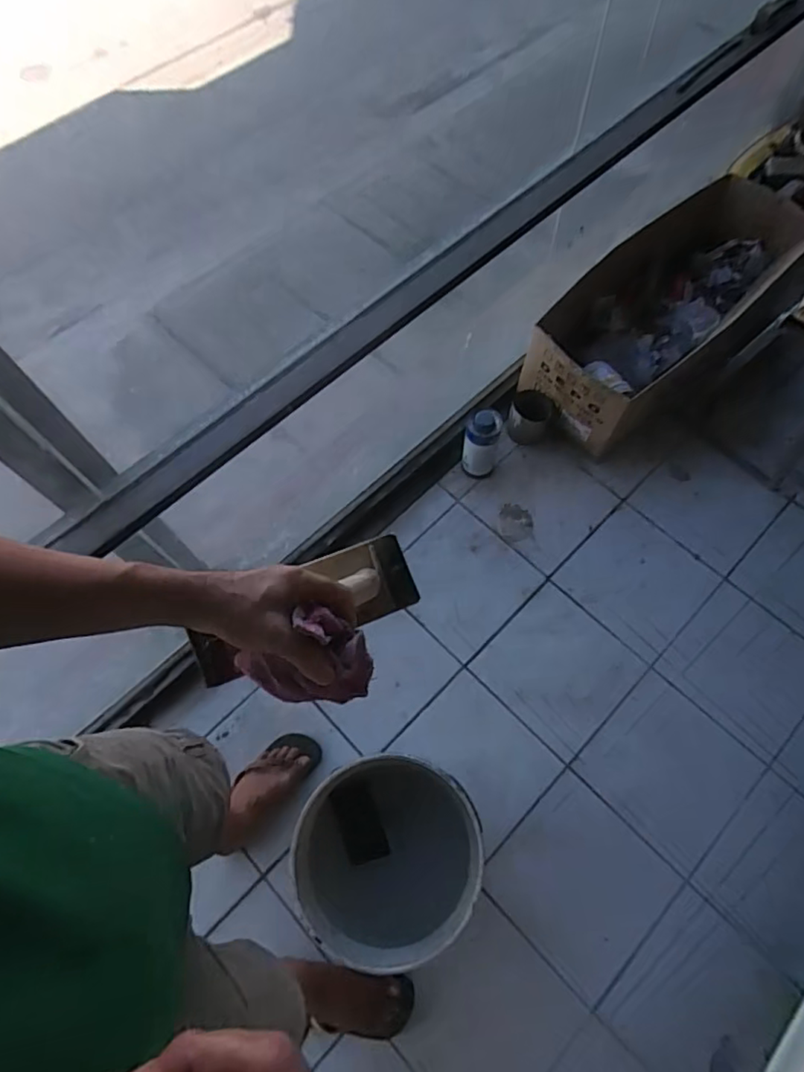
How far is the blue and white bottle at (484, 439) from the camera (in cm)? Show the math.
Opposite edges: (487, 408), (474, 478)
True size ≈ 17.5 cm
Apparent size = √((487 - 474)² + (478 - 408)²) = 71 px
Focal length ≈ 580 px
Distance from the camera = focal length · true size / apparent size = 580 · 17.5 / 71 = 143.0 cm
